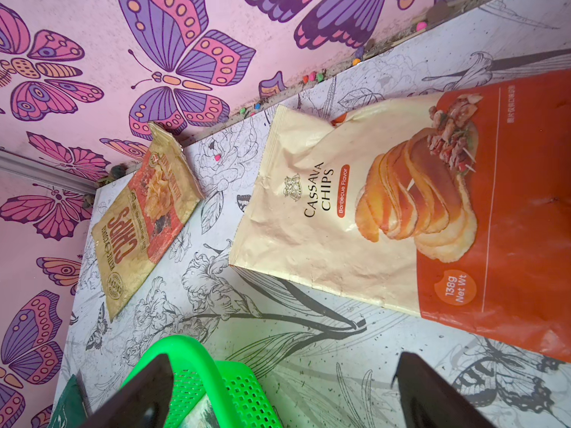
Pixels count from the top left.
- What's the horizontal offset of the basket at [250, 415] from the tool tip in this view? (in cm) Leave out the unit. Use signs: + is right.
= -3.2
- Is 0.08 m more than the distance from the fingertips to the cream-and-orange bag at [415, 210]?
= No
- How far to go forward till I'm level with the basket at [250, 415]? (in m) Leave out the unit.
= 0.070
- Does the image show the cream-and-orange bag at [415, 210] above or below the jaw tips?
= Above
